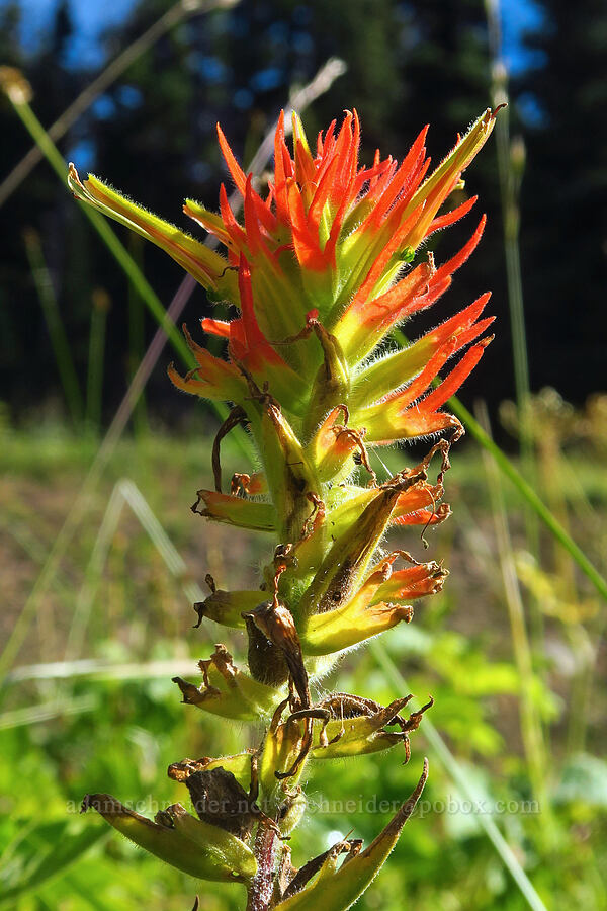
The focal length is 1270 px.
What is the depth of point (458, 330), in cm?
14.8
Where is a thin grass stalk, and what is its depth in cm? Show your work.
Position in the image: (516, 632)
Endpoints: (483, 404), (543, 811)
Apparent span = √((543 - 483)² + (811 - 404)²) = 411 px
True span ≈ 8.9 cm
Depth = focal length × true span / apparent span = 1270 × 8.9 / 411 = 27.5 cm
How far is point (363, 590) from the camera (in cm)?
14.7
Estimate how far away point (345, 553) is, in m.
0.14
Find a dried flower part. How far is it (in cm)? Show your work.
Position in the image: (179, 840)
Endpoints: (84, 800), (254, 871)
Apparent span = √((254 - 84)² + (871 - 800)²) = 184 px
True span ≈ 2.1 cm
Depth = focal length × true span / apparent span = 1270 × 2.1 / 184 = 14.5 cm
